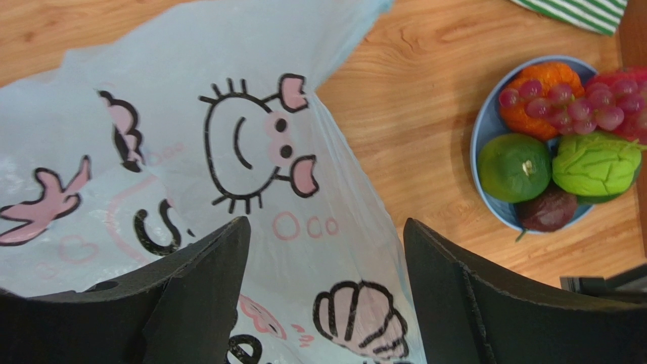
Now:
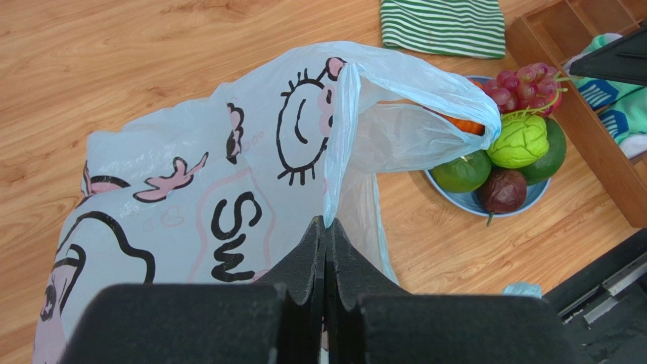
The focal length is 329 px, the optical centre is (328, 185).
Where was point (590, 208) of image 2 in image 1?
[616, 232]
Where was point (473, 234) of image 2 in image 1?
[495, 239]
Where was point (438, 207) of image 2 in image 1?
[470, 204]
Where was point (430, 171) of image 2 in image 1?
[479, 166]
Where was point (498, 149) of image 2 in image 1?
[570, 174]
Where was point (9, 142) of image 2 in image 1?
out of view
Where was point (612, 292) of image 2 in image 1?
hidden
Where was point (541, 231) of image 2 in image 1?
[561, 247]
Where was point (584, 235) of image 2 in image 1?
[598, 258]
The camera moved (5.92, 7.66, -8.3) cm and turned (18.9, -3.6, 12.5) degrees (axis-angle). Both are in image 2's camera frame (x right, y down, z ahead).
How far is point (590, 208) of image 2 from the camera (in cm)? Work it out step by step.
Same point in image 1: (616, 232)
Lens distortion: small
Without the rotation = (616, 232) rotated by (-18.9, 3.6, -12.5) degrees = (696, 279)
Disparity in x = 696 − 590 = 106 px
Pixels from centre = 696 − 328 = 368 px
Depth = (focal length × move right − pixels from centre × move ahead) ÷ disparity = (329 × 5.92 − 368 × (-8.3)) ÷ 106 = (1947.68 − (-3054.4)) ÷ 106 = 5002.08 ÷ 106 = 47.2 cm
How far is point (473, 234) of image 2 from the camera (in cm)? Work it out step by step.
Same point in image 1: (495, 239)
Lens distortion: small
Without the rotation = (495, 239) rotated by (-18.9, 3.6, -12.5) degrees = (562, 317)
Disparity in x = 562 − 473 = 89 px
Pixels from centre = 562 − 328 = 234 px
Depth = (focal length × move right − pixels from centre × move ahead) ÷ disparity = (329 × 5.92 − 234 × (-8.3)) ÷ 89 = (1947.68 − (-1942.2)) ÷ 89 = 3889.88 ÷ 89 = 43.7 cm
